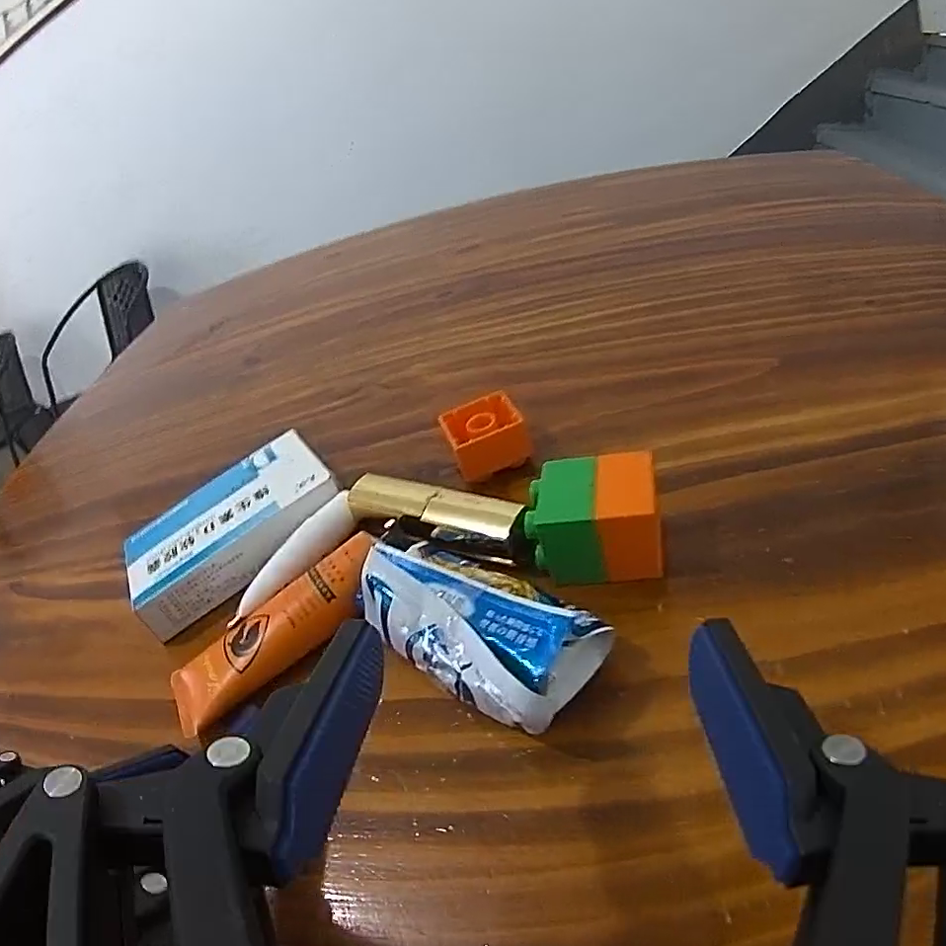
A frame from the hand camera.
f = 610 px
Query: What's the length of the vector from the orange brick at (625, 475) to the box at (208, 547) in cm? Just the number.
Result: 17.4
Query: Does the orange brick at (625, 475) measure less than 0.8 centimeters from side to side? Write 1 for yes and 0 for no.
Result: 0
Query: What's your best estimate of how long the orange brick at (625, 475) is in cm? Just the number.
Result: 4.2
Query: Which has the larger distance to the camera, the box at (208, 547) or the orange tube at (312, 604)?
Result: box
